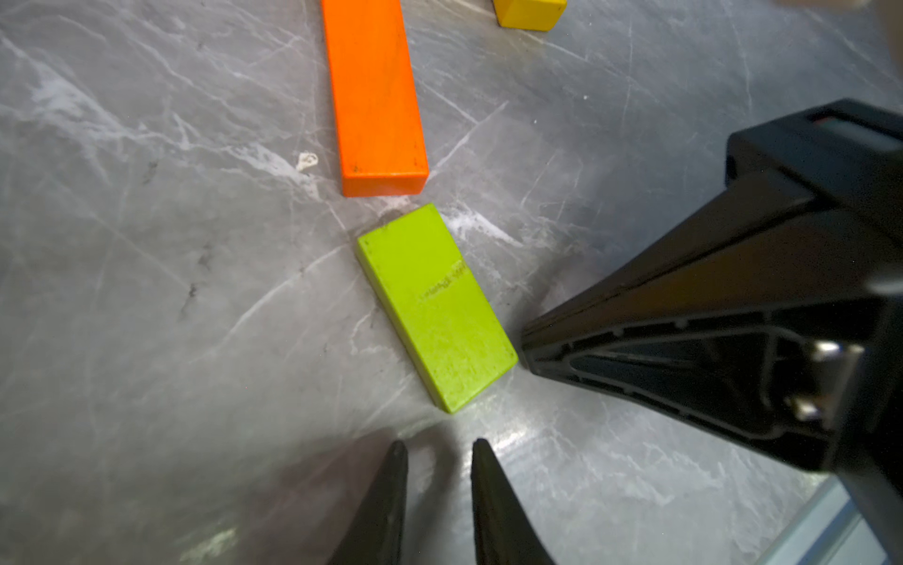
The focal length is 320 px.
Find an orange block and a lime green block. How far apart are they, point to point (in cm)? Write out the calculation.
Orange block: at (374, 97), depth ≈ 10.8 cm
Lime green block: at (421, 277), depth ≈ 10.1 cm
Difference in the image plane ≈ 6.0 cm
Depth difference = 10.8 - 10.1 = 0.7 cm
Total distance = √(difference in the image plane² + depth difference²) = √(6.0² + 0.7²) = 6.0 cm
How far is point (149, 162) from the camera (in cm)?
9.7
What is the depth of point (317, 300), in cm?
10.3
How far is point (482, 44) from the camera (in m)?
0.15
